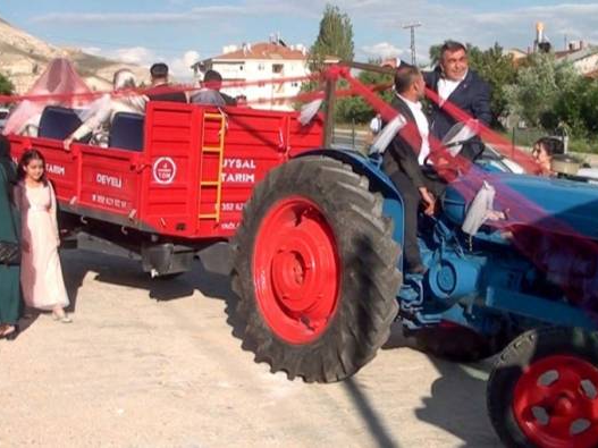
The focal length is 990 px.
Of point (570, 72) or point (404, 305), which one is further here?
point (570, 72)

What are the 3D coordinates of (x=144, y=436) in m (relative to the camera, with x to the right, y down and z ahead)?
(-0.86, 1.19, 5.53)

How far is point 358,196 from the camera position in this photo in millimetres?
6412

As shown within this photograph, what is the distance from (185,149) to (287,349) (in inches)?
81.3

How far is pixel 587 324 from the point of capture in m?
5.73

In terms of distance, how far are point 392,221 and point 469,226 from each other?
1.68ft

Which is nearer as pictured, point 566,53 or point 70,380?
point 70,380

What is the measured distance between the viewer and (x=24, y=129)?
9.99 meters

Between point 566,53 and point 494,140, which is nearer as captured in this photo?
point 494,140

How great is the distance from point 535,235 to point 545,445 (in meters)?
1.36

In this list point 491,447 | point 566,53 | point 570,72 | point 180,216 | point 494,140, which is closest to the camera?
point 491,447

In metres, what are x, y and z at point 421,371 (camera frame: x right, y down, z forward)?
(0.90, 1.08, 7.22)

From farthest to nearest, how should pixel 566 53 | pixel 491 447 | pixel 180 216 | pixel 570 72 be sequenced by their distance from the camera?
pixel 566 53 > pixel 570 72 > pixel 180 216 > pixel 491 447

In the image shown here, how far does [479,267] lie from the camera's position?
630 centimetres

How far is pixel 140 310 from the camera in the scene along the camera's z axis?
29.4 ft

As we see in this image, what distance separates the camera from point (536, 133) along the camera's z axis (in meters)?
42.8

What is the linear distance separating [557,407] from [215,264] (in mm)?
3580

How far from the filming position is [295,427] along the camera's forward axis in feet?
19.0

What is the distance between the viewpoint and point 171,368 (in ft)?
22.9

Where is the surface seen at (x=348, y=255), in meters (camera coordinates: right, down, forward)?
(0.32, 0.21, 6.39)

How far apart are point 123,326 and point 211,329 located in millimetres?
742

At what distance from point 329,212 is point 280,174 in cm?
64

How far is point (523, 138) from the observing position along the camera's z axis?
3828 centimetres
